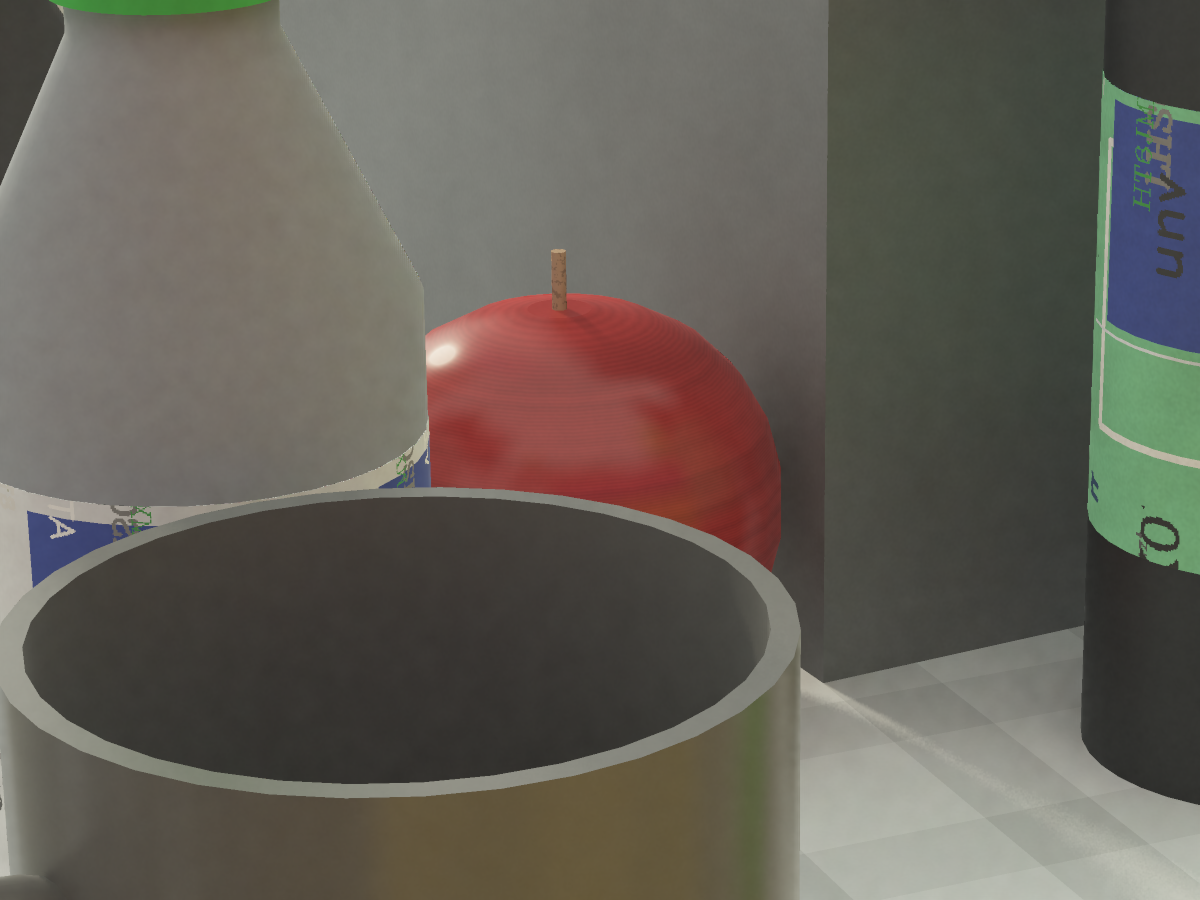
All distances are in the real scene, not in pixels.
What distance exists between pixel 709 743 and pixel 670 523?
0.055 metres

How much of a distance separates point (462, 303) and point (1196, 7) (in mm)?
241

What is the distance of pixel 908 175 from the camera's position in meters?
0.588

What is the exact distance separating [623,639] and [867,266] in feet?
0.713

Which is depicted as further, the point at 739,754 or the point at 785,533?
the point at 785,533

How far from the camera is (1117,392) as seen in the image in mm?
555

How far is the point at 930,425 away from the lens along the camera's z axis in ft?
1.988

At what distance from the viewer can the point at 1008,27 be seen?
0.589m

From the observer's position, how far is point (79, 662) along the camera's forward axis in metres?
0.367

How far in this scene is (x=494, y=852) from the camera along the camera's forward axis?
31.6cm

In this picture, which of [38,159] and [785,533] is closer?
[38,159]

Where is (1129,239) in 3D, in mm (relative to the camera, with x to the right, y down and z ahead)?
(83, -33, 545)

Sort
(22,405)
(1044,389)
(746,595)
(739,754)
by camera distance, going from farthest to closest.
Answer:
(1044,389) > (22,405) > (746,595) > (739,754)

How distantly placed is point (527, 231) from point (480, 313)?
10.3 cm

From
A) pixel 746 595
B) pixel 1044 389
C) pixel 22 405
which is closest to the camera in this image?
pixel 746 595

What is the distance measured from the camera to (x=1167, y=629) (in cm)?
55.7

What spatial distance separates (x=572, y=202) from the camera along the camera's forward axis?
672 millimetres

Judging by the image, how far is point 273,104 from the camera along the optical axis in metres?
0.412

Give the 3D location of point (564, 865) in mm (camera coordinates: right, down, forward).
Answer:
(-3, 38, 319)

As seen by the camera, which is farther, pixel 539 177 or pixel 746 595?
pixel 539 177

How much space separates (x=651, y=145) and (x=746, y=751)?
0.318 meters

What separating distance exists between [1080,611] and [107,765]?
0.340 metres

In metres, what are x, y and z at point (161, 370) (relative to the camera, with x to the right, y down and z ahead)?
(-0.051, -0.009, 0.403)
